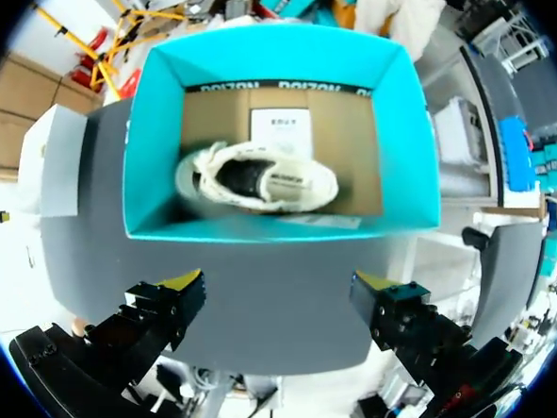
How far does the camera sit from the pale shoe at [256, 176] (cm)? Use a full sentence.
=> Measured from the camera, the pale shoe at [256, 176] is 26.2 centimetres away.
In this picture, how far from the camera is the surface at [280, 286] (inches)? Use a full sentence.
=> Seen from the camera, the surface at [280, 286] lies at a depth of 13.9 inches.
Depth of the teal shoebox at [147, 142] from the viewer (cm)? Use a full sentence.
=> The teal shoebox at [147, 142] has a depth from the camera of 23.4 centimetres.
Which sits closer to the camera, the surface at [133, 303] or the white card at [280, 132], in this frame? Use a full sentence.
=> Looking at the surface at [133, 303] and the white card at [280, 132], what sits nearer the lens is the surface at [133, 303].
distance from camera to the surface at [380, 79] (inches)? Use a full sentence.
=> The camera is separated from the surface at [380, 79] by 11.0 inches.
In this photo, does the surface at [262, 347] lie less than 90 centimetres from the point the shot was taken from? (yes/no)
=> yes
